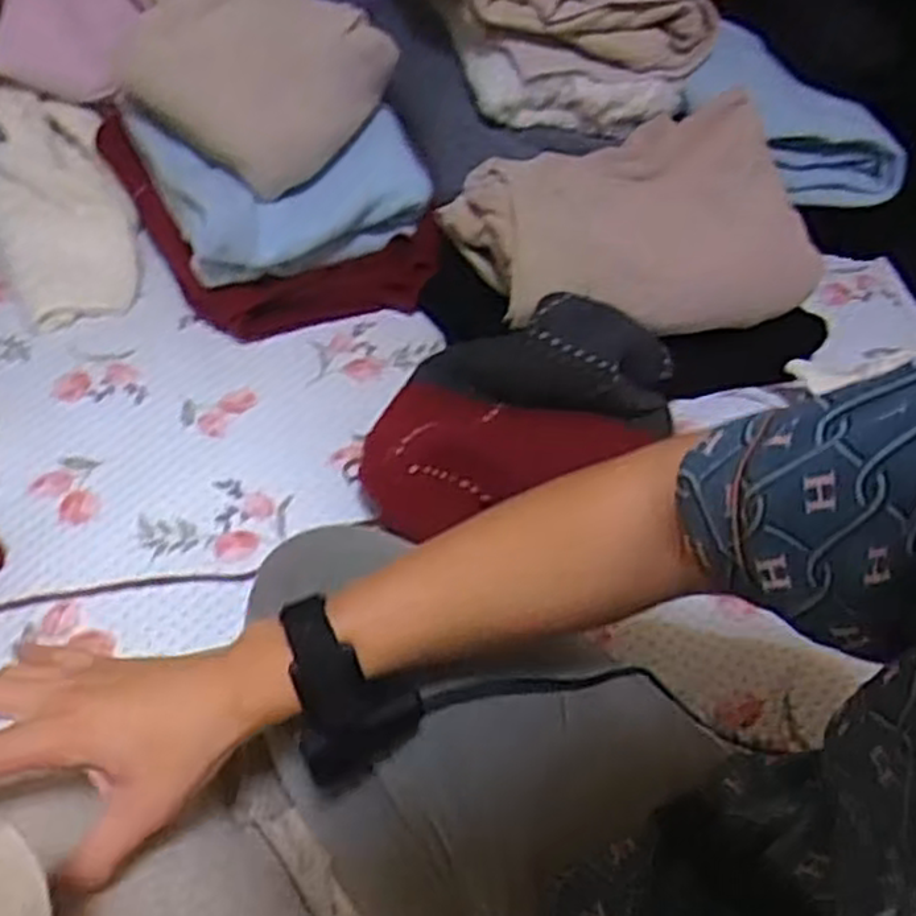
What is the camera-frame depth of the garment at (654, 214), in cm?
92.5
